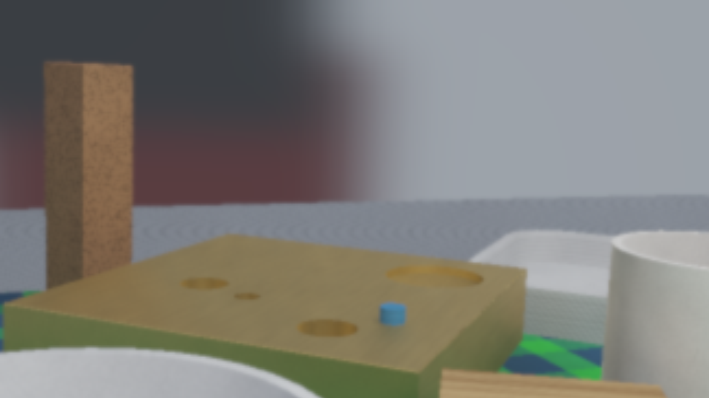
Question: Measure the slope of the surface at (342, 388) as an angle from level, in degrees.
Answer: 90°

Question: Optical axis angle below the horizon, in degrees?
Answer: 8°

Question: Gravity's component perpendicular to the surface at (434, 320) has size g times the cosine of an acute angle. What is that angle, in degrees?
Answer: 0°

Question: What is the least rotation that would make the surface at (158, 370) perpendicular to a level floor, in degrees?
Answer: 10°

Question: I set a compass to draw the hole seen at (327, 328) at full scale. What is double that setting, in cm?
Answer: 2.4 centimeters

